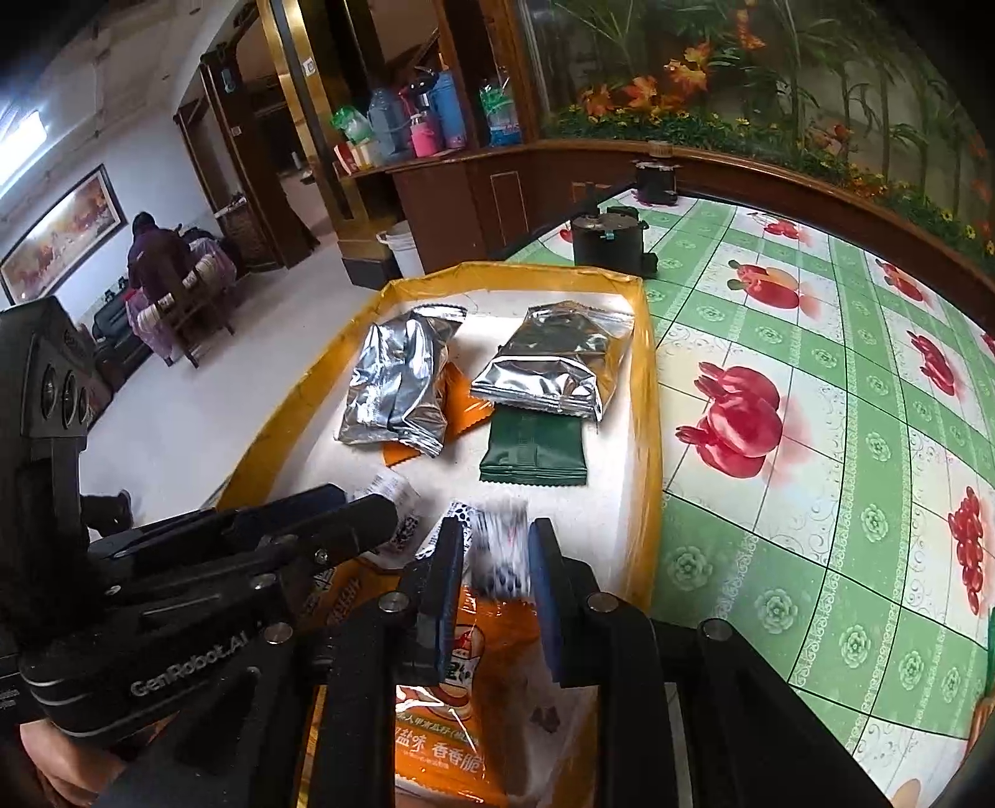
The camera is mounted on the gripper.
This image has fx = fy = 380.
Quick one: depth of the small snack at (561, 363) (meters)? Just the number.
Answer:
0.186
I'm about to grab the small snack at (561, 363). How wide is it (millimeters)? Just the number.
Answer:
61
